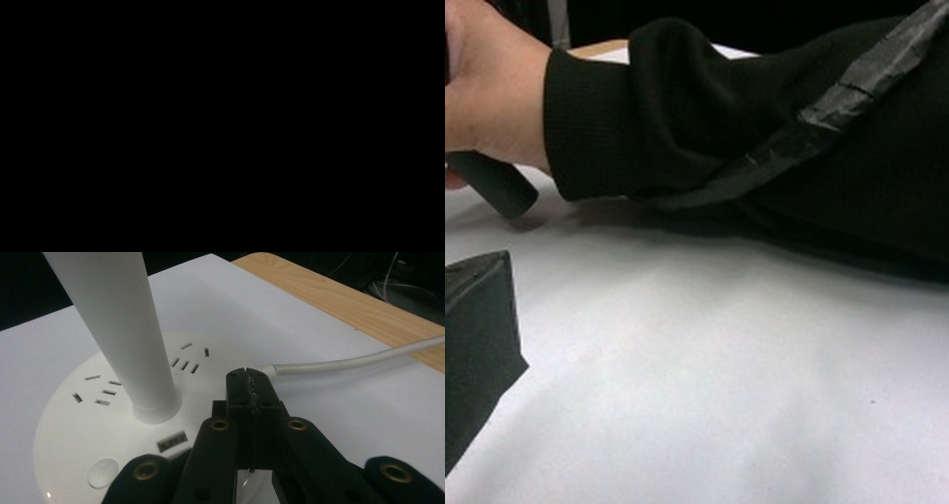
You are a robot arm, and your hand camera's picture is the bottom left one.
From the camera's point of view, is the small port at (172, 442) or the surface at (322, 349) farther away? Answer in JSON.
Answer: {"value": "surface at (322, 349)"}
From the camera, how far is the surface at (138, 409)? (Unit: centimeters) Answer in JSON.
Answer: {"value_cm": 10.3}
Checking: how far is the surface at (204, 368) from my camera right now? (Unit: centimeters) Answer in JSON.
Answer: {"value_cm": 12.8}
